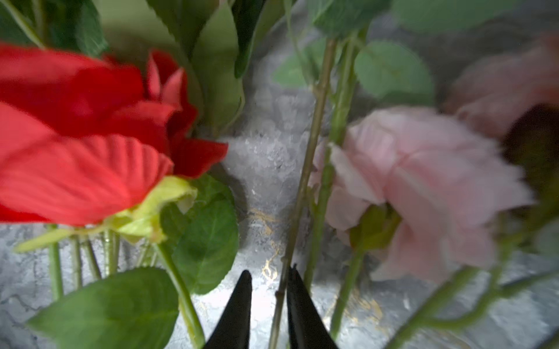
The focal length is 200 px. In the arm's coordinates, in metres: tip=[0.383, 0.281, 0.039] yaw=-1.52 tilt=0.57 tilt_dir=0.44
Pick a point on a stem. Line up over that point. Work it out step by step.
Stem: at (290, 246)
Where the gripper would land: (278, 258)
Offset right in the picture: about 0.008 m
Offset up in the picture: about 0.009 m
Picture right, in the arm's axes = (cos(yaw), sin(yaw)) = (cos(-1.52), sin(-1.52)) = (0.051, -0.999)
Picture up, in the arm's axes = (-sin(yaw), cos(yaw)) = (0.999, 0.051)
Move = offset right * picture right + offset up * picture up = 0.008 * (0.051, -0.999) + 0.009 * (0.999, 0.051) = (0.009, -0.008) m
New position = tip + move = (0.383, 0.281) + (0.009, -0.008) = (0.392, 0.273) m
Distance to move = sqrt(0.009^2 + (-0.008)^2) = 0.012 m
Lined up to begin with (within 0.02 m)? 0.012 < 0.02, so yes
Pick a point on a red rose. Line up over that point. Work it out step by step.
Red rose: at (94, 141)
Where the gripper would land: (278, 258)
Offset right in the picture: about -0.032 m
Offset up in the picture: about 0.055 m
Picture right, in the arm's axes = (cos(yaw), sin(yaw)) = (cos(-1.52), sin(-1.52)) = (0.051, -0.999)
Picture up, in the arm's axes = (-sin(yaw), cos(yaw)) = (0.999, 0.051)
Move = offset right * picture right + offset up * picture up = -0.032 * (0.051, -0.999) + 0.055 * (0.999, 0.051) = (0.053, 0.035) m
New position = tip + move = (0.383, 0.281) + (0.053, 0.035) = (0.436, 0.316) m
Distance to move = sqrt(0.053^2 + 0.035^2) = 0.064 m
Lined up to begin with (within 0.02 m)? 0.064 >= 0.02, so no
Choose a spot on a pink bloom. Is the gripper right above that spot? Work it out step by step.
Pink bloom: at (412, 160)
Where the gripper would land: (278, 258)
Offset right in the picture: about 0.056 m
Offset up in the picture: about 0.050 m
Picture right, in the arm's axes = (cos(yaw), sin(yaw)) = (cos(-1.52), sin(-1.52)) = (0.051, -0.999)
Picture up, in the arm's axes = (-sin(yaw), cos(yaw)) = (0.999, 0.051)
Move = offset right * picture right + offset up * picture up = 0.056 * (0.051, -0.999) + 0.050 * (0.999, 0.051) = (0.053, -0.053) m
New position = tip + move = (0.383, 0.281) + (0.053, -0.053) = (0.436, 0.228) m
Distance to move = sqrt(0.053^2 + (-0.053)^2) = 0.075 m
Lined up (within 0.02 m)? 0.075 >= 0.02, so no
